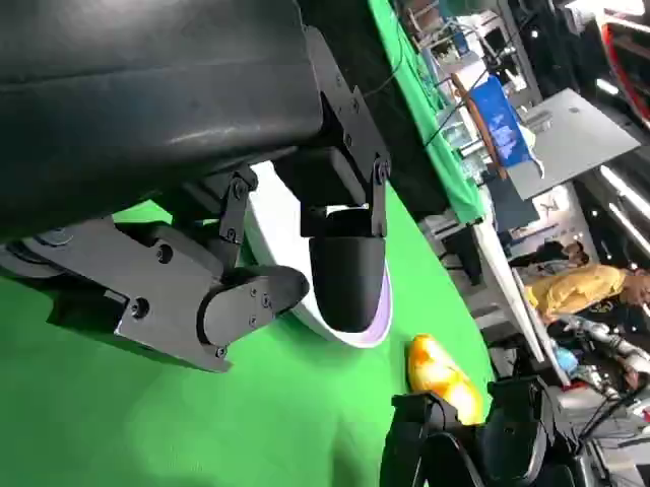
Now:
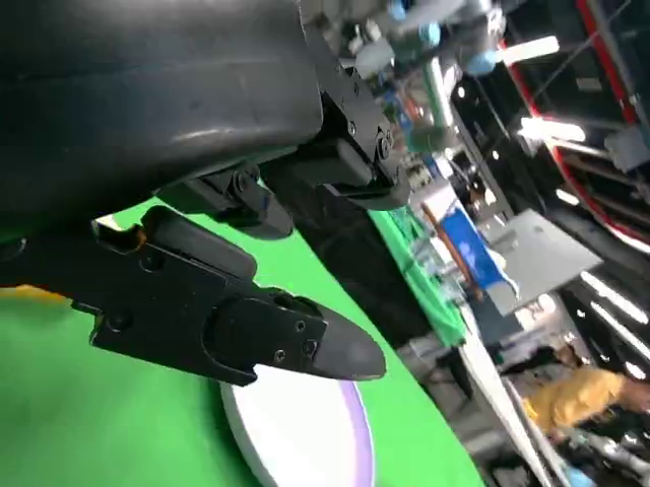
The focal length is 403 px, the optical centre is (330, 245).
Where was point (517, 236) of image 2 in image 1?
[550, 117]
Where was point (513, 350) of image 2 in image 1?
[521, 245]
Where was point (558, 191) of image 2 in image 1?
[598, 80]
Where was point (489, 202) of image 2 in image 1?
[519, 89]
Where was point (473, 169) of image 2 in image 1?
[507, 51]
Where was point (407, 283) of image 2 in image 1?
[429, 155]
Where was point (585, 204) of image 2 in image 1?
[626, 95]
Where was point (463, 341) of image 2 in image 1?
[479, 219]
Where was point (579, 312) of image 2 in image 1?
[593, 212]
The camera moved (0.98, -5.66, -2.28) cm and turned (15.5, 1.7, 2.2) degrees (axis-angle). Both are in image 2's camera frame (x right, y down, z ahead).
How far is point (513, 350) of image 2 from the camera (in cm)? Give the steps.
In image 1: (521, 245)
Lens distortion: small
Without the rotation = (521, 245) rotated by (-15.5, -1.7, -2.2) degrees = (515, 349)
Shift in x = 515 − 513 = 2 px, too small to triangulate
Depth ≈ 533.3 cm
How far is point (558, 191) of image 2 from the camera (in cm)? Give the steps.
In image 1: (598, 80)
Lens distortion: small
Without the rotation = (598, 80) rotated by (-15.5, -1.7, -2.2) degrees = (559, 190)
Shift in x = 559 − 558 = 1 px, too small to triangulate
Depth ≈ 606.3 cm
